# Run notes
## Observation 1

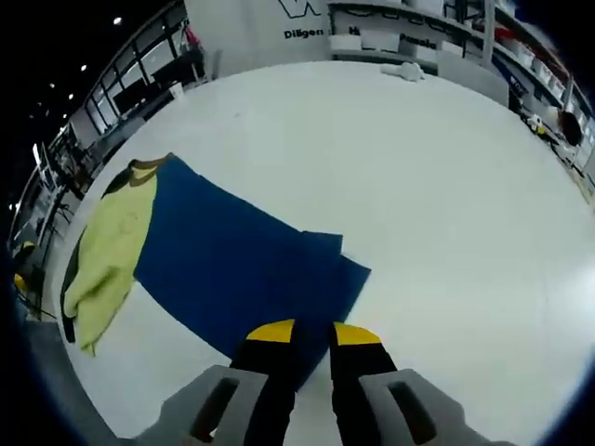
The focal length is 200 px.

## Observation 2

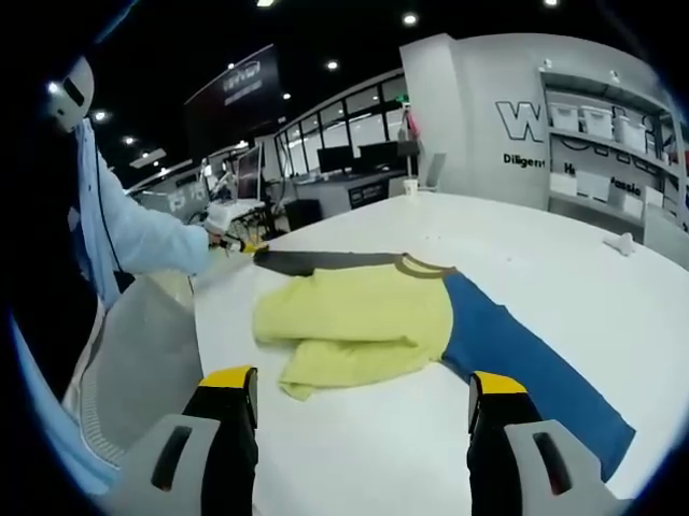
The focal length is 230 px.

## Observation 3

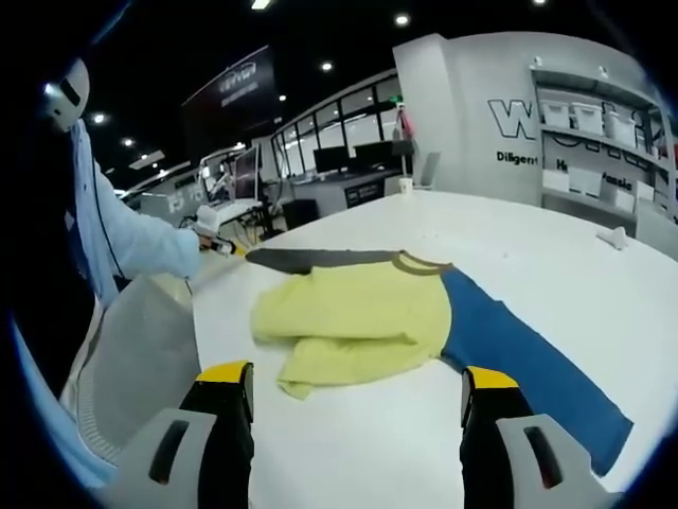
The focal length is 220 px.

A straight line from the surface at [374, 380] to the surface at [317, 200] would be 2658 mm long.
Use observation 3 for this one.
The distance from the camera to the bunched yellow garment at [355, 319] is 330 mm.
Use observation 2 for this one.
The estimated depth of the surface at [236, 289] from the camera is 496 mm.
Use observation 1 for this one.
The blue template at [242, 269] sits 145 mm from the camera.
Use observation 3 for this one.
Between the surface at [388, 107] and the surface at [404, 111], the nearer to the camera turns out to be the surface at [404, 111].
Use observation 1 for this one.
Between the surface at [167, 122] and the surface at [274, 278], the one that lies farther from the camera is the surface at [167, 122].
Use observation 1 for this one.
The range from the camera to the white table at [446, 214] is 153 mm.
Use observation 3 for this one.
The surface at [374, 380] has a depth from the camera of 235 mm.
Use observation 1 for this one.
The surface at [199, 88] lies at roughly 636 mm from the camera.
